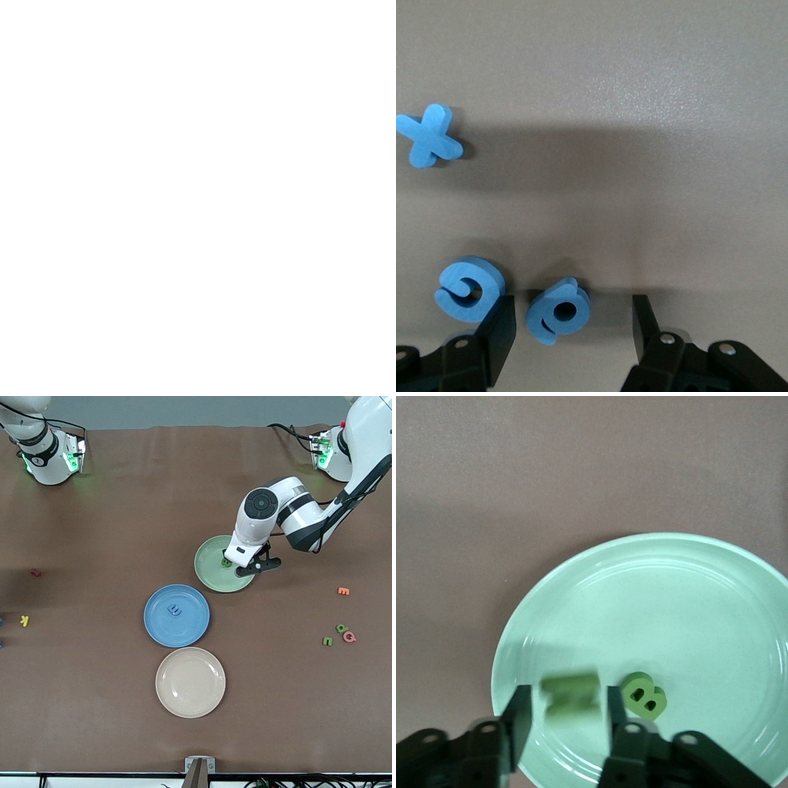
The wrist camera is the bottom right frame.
Could you figure out which of the spot at pixel 433,736 and the blurred green letter @ 568,693 is farther away? Answer in a sentence.
In this photo, of the spot at pixel 433,736 and the blurred green letter @ 568,693, the more distant one is the blurred green letter @ 568,693.
Give me the depth of the spot at pixel 439,477. Answer in a sentence.
The spot at pixel 439,477 appears at a camera distance of 18.5 cm.
how far is it the spot at pixel 679,561 to the blurred green letter @ 568,693
Answer in a sentence.
Taking depth into account, the spot at pixel 679,561 and the blurred green letter @ 568,693 are 10.8 cm apart.
Which is closest to the camera between the spot at pixel 610,765 and the spot at pixel 670,622? Answer in a sentence.
When the spot at pixel 610,765 and the spot at pixel 670,622 are compared by distance to the camera, the closer is the spot at pixel 610,765.
What depth does the camera see the spot at pixel 511,604 at? Answer in a sentence.
The distance between the lens and the spot at pixel 511,604 is 20.3 cm.
How far away from the viewer does the spot at pixel 603,588 sit? Answer in a sentence.
Relative to the camera, the spot at pixel 603,588 sits at a depth of 19.3 cm.
Distance from the spot at pixel 511,604 to the spot at pixel 433,736? Answer in a sentence.
distance from the spot at pixel 433,736 to the spot at pixel 511,604 is roughly 10.4 cm
Give me the depth of the spot at pixel 679,561. Answer in a sentence.
Measured from the camera, the spot at pixel 679,561 is 18.5 cm away.
